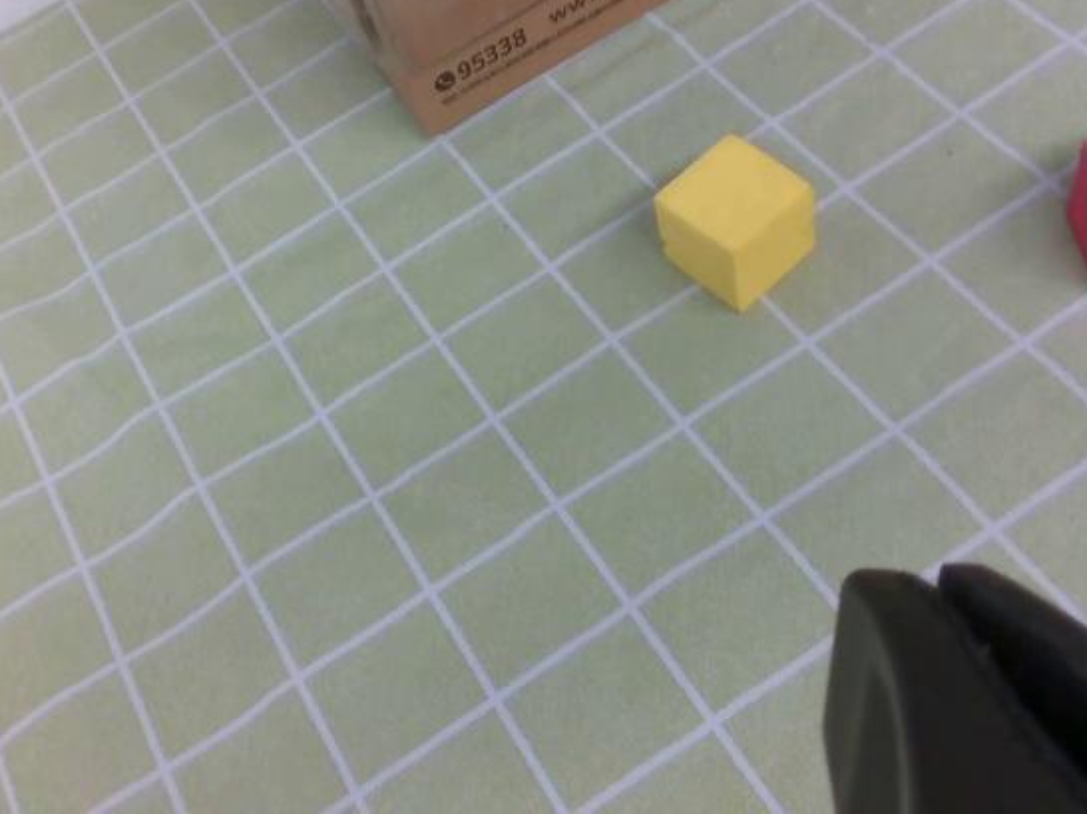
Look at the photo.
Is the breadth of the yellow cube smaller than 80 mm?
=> Yes.
